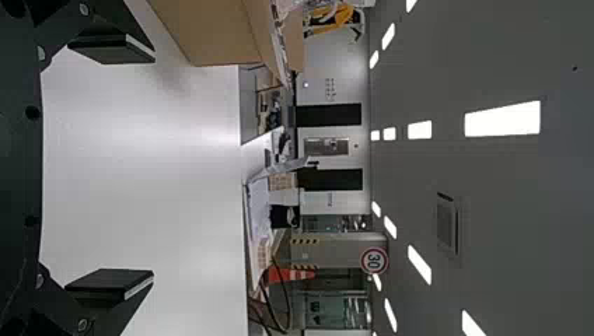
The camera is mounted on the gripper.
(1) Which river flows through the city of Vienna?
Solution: The Danube
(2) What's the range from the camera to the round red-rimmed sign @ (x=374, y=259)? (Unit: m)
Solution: 5.17 metres
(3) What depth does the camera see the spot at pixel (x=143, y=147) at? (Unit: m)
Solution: 0.38 metres
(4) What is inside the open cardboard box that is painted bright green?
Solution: The cardboard box isn't green; it is plain brown.
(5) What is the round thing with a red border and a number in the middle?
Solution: It is a sign showing the number 30, like a speed limit sign.
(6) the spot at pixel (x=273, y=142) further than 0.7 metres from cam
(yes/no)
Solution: Yes
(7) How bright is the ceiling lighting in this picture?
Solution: Bright, with glowing white panels
